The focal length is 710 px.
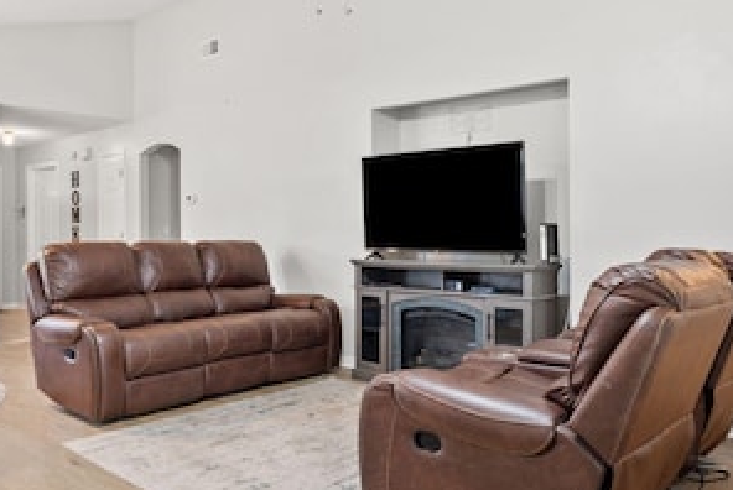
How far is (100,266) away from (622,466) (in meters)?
3.44

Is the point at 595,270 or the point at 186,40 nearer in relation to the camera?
the point at 595,270

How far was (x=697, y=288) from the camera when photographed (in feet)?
7.48

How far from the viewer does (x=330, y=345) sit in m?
5.36

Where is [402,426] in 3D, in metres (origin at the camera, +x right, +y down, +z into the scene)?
(0.10, 0.63, 2.55)

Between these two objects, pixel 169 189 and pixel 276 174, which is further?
pixel 169 189

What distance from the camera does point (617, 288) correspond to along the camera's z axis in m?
2.17

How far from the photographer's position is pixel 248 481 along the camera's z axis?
3.16 metres

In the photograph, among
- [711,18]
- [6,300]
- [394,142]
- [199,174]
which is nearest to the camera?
[711,18]

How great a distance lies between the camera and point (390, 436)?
8.49 ft

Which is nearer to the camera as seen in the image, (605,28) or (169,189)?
(605,28)

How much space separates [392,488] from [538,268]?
2287 millimetres

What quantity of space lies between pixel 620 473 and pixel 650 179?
8.14 feet

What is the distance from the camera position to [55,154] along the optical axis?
342 inches

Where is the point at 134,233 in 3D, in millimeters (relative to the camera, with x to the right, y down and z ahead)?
(-2584, -127, 7509)

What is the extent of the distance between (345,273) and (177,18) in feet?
10.8

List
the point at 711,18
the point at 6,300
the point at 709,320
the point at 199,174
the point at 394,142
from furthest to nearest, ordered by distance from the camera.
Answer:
the point at 6,300
the point at 199,174
the point at 394,142
the point at 711,18
the point at 709,320

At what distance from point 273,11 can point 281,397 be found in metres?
3.37

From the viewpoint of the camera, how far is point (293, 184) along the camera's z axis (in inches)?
237

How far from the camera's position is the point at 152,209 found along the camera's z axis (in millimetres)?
7702

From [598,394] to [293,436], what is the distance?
2.08 meters

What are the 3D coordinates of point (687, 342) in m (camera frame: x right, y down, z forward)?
(0.93, 0.28, 2.29)

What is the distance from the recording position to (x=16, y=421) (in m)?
3.89
